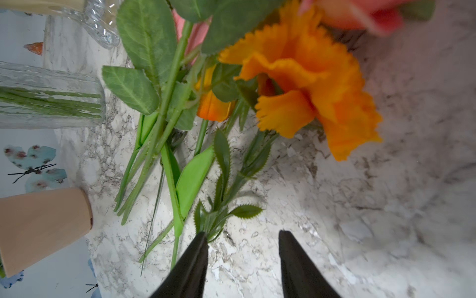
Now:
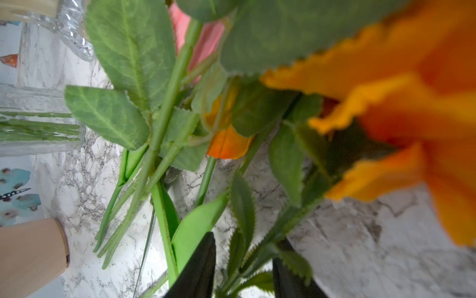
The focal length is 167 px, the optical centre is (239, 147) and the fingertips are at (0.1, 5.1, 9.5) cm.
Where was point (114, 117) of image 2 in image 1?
[135, 88]
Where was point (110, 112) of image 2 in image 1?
[132, 84]
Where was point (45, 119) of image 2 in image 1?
[74, 98]
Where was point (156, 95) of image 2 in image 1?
[163, 73]
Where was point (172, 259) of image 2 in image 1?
[176, 202]
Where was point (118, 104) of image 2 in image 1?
[138, 79]
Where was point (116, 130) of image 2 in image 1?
[136, 98]
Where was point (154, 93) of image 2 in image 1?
[162, 72]
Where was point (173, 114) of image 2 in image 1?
[175, 87]
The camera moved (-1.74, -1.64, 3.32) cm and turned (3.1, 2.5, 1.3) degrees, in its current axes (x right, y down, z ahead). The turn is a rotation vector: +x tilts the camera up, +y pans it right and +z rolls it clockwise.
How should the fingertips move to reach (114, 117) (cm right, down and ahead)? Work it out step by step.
In image 1: (135, 88)
Lens distortion: small, but non-square pixels can throw off triangulation
Depth ≈ 8.2 cm
Right of the camera = (x − centre x) × depth ÷ focal length = (114 − 239) × 8.2 ÷ 167 = -6.1 cm
Down from the camera = (y − centre y) × depth ÷ focal length = (117 − 147) × 8.2 ÷ 167 = -1.5 cm
From the fingertips = (right, down, depth) − fingertips = (-6.1, -1.5, 8.2) − (0.1, 5.1, 9.5) = (-6.2, -6.6, -1.3) cm
Would closing now pinch that exact spot? no
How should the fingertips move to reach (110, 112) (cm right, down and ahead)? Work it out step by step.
In image 1: (132, 84)
Lens distortion: small, but non-square pixels can throw off triangulation
Depth ≈ 8.1 cm
Right of the camera = (x − centre x) × depth ÷ focal length = (110 − 239) × 8.1 ÷ 167 = -6.3 cm
Down from the camera = (y − centre y) × depth ÷ focal length = (112 − 147) × 8.1 ÷ 167 = -1.7 cm
From the fingertips = (right, down, depth) − fingertips = (-6.3, -1.7, 8.1) − (0.1, 5.1, 9.5) = (-6.4, -6.8, -1.4) cm
Would closing now pinch that exact spot? no
